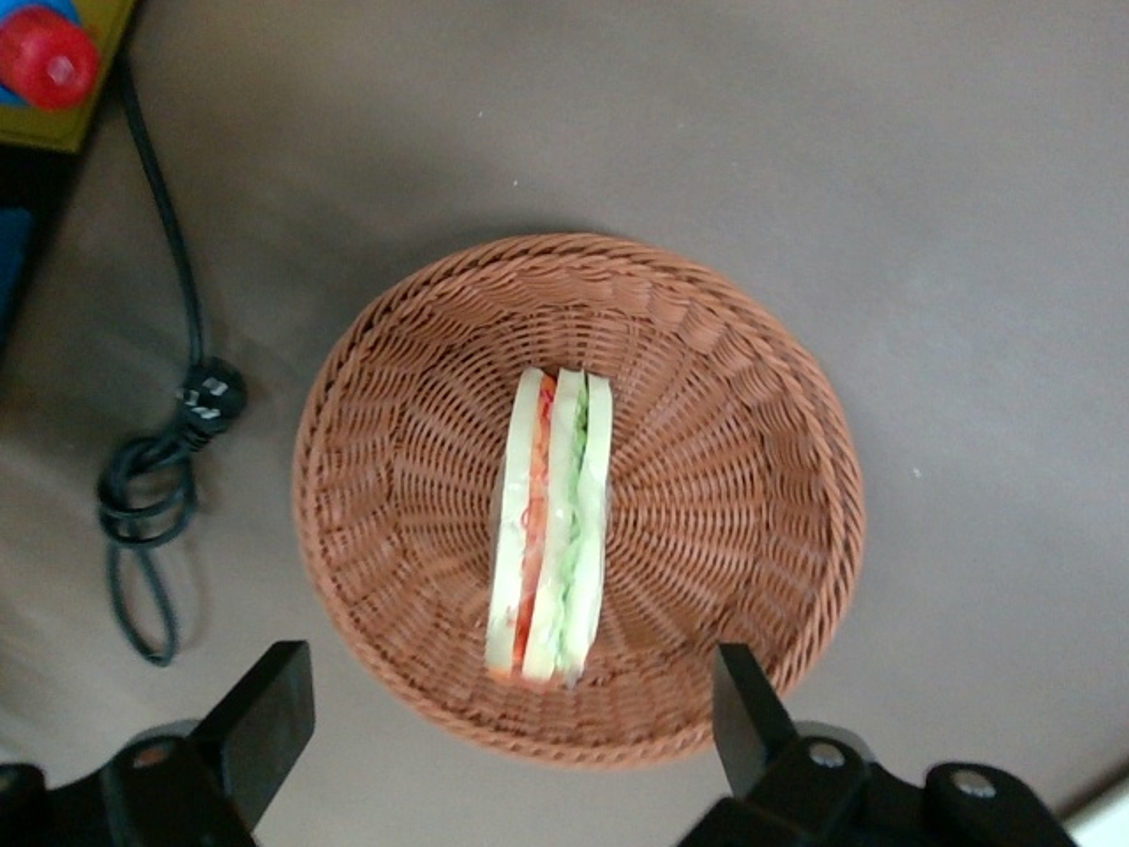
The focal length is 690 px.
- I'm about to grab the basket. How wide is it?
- Around 29.3 cm
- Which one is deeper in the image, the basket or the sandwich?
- The basket
